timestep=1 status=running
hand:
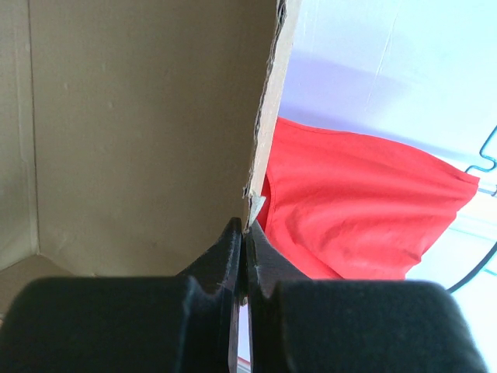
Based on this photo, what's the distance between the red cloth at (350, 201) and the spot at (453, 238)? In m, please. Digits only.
0.460

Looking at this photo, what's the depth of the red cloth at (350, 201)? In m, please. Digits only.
0.508

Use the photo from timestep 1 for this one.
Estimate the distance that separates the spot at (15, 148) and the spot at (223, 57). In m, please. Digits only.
0.173

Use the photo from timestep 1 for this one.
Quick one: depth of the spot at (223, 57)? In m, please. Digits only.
0.160

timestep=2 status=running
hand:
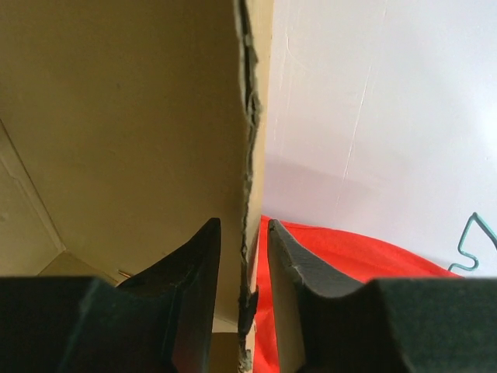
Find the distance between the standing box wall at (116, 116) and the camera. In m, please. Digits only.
0.153

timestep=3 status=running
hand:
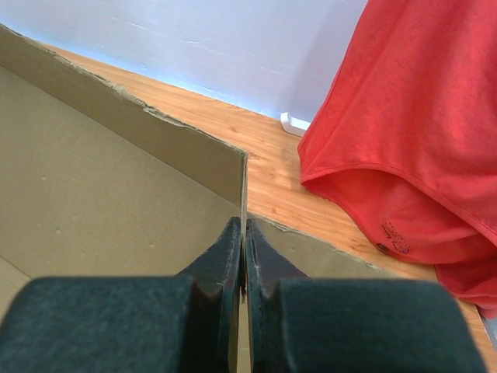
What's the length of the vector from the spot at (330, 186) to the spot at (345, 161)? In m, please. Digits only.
0.069

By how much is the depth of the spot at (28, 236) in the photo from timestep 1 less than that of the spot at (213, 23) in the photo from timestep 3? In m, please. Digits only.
0.301

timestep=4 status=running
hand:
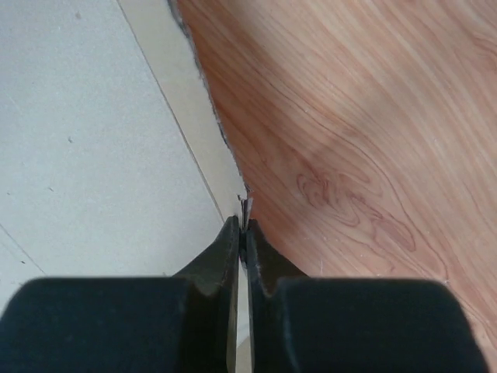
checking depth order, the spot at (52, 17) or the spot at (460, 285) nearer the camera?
spot at (52, 17)

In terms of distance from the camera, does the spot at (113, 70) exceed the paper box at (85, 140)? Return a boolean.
False

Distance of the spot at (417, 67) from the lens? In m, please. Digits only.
0.126

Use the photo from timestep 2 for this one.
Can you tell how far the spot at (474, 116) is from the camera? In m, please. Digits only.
0.488

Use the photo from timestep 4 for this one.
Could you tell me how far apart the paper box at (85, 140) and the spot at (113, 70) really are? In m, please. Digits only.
0.048

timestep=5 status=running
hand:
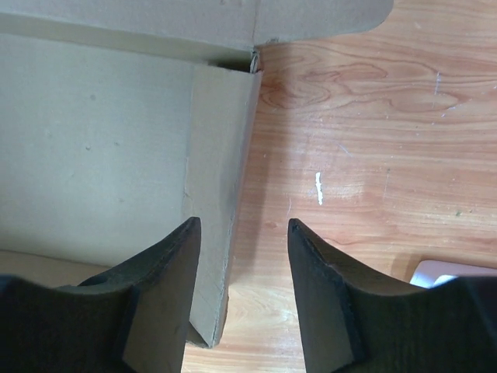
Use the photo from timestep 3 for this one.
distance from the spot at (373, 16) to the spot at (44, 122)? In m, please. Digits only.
0.358

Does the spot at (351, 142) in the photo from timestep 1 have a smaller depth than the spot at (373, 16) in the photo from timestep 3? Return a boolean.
False

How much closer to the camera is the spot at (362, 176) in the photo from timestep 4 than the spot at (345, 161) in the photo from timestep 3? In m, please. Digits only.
0.255

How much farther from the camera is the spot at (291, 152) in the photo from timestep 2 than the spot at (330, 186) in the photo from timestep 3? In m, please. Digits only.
0.148

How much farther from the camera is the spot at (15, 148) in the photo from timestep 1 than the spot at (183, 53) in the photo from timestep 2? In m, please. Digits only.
0.097

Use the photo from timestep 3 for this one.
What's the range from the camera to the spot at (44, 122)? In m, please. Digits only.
0.228

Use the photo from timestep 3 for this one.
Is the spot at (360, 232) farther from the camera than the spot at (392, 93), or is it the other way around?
spot at (360, 232)

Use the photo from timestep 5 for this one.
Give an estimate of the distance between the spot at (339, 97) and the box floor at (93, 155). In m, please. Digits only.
0.183

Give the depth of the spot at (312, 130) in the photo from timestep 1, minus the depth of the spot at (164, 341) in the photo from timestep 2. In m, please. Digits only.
0.460

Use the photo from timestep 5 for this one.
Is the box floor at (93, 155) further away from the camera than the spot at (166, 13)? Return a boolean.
True

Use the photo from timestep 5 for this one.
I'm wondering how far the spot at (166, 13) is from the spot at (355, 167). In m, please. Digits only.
0.164

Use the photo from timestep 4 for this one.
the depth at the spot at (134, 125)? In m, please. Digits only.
0.164

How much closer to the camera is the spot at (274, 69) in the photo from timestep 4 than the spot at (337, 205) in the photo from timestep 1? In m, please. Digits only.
0.378

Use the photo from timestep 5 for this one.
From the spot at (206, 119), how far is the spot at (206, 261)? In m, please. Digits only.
0.099

